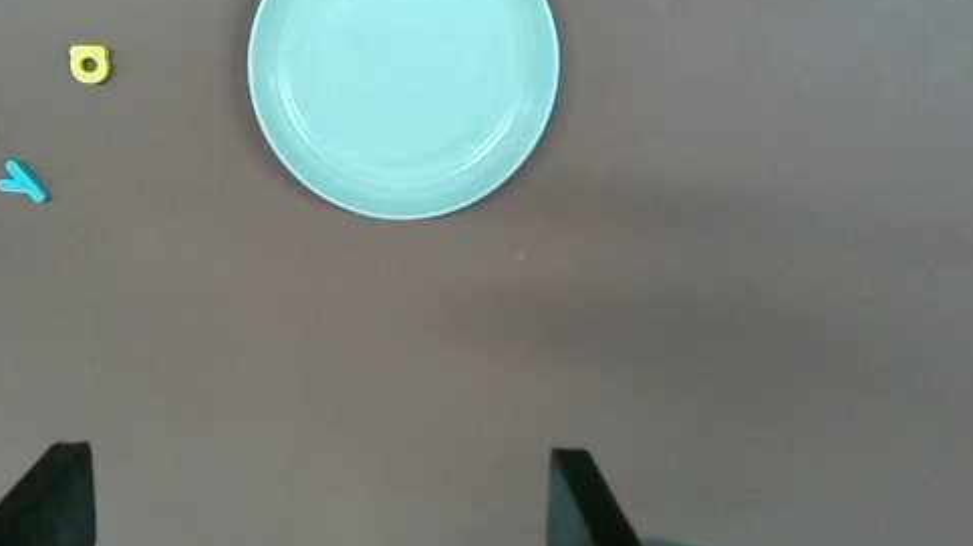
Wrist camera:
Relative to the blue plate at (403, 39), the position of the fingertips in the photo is lower.
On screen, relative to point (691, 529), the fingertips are higher.
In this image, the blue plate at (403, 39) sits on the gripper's right.
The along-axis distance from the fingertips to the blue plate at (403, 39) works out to 36.3 centimeters.
